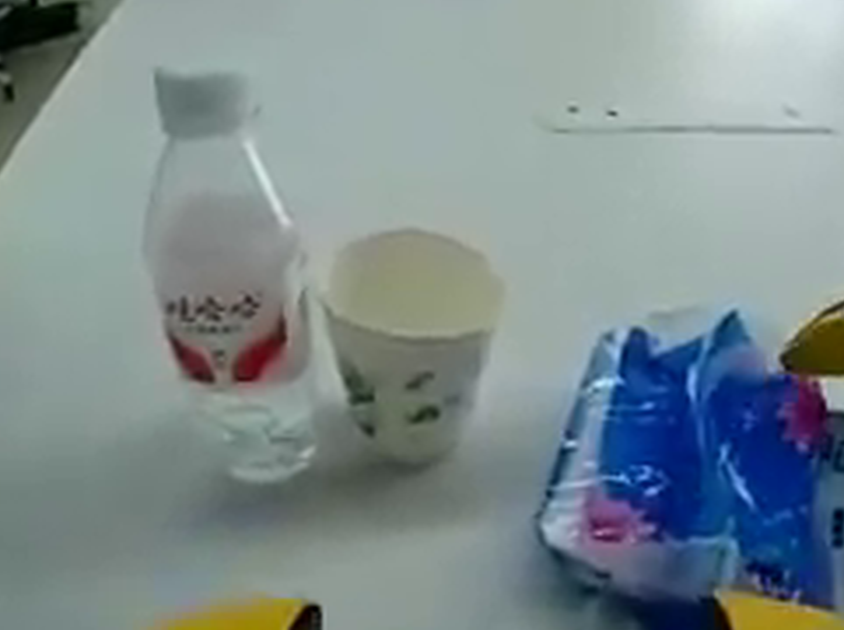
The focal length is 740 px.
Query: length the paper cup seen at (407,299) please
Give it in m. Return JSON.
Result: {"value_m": 0.091}
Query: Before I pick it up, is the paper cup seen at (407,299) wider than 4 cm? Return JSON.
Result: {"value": true}
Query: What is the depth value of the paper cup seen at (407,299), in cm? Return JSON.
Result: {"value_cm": 31.1}
